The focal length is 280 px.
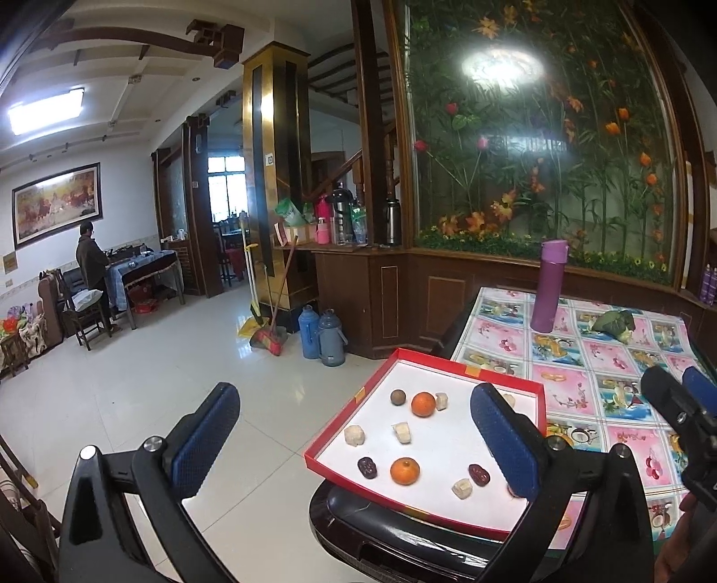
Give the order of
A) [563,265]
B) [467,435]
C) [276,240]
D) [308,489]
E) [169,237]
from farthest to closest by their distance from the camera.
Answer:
1. [169,237]
2. [276,240]
3. [308,489]
4. [563,265]
5. [467,435]

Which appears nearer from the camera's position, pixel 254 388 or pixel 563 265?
pixel 563 265

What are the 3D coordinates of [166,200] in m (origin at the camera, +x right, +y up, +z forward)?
(-3.176, 1.728, 3.605)

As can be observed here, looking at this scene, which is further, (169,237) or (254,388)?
(169,237)

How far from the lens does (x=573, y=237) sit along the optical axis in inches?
45.05

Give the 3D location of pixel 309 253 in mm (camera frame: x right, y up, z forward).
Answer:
(-383, 421, 2257)

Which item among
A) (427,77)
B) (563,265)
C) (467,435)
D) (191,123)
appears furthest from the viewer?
(191,123)

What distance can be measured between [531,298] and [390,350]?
1.246 m

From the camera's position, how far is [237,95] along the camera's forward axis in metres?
2.149

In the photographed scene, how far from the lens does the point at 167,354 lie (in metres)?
2.006

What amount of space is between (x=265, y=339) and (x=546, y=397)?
1997 millimetres

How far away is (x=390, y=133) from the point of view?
1631 mm

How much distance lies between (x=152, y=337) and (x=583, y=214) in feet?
12.084

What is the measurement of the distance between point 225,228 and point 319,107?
2.561 m

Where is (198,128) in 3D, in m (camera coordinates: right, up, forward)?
(-2.052, 2.287, 2.638)

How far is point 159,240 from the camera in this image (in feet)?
12.674

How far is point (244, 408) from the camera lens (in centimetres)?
144.9

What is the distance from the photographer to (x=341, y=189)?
1.891m

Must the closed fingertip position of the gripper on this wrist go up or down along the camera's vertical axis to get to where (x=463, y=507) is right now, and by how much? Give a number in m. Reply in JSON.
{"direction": "down", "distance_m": 0.180}

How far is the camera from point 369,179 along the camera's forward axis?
5.239 ft

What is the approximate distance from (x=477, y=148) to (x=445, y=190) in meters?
0.327

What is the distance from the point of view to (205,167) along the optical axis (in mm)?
2923

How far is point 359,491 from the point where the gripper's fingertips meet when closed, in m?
0.192

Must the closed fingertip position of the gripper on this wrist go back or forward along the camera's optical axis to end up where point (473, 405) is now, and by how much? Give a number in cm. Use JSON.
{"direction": "back", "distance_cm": 2.7}

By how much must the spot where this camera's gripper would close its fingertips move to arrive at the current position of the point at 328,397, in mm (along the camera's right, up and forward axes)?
(-158, -510, 1411)

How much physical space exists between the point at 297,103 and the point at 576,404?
100.49 inches

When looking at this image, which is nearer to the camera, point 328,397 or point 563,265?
point 563,265
